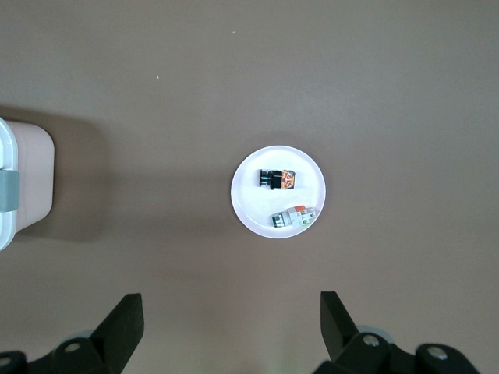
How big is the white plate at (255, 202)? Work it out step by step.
Physical size ≈ 18.6 cm
Edges: (231, 192), (325, 192)
Apparent size = 325 − 231 = 94 px
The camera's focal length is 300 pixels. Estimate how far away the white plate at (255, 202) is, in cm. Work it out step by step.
Depth = focal length × physical size / apparent size = 300 × 18.6 / 94 = 59.4 cm
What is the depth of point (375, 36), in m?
0.555
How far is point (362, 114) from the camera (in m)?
0.579
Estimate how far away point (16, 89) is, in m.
0.588
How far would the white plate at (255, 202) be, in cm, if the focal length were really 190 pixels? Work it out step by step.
Depth = focal length × physical size / apparent size = 190 × 18.6 / 94 = 37.6 cm
